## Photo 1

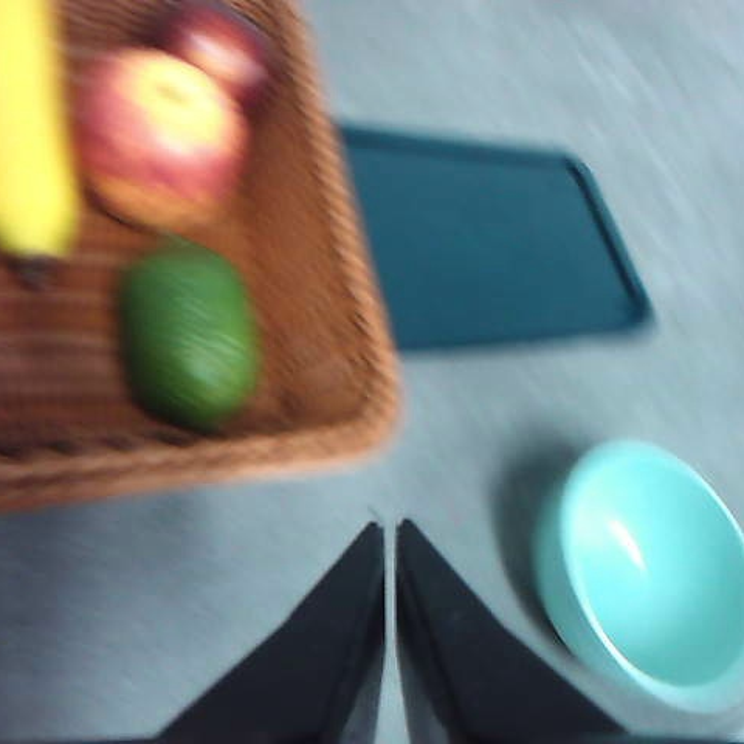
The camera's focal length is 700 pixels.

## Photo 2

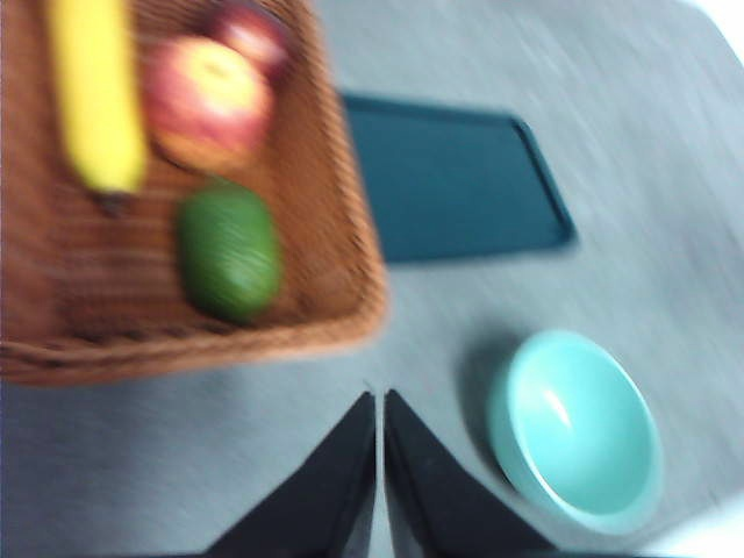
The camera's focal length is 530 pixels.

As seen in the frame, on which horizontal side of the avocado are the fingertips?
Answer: right
